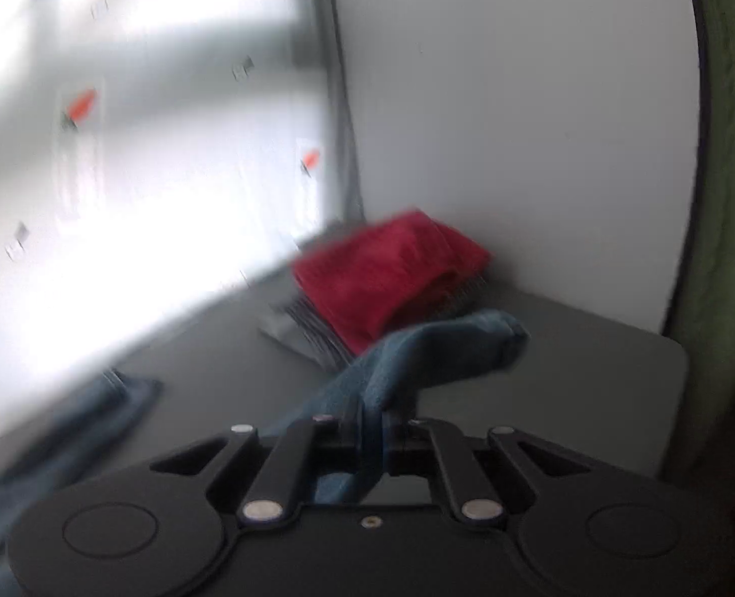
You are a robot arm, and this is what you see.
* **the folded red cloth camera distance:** 48.4 cm
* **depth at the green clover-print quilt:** Not visible
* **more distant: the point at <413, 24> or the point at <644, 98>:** The point at <413, 24>
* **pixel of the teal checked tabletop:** Can't see any teal checked tabletop
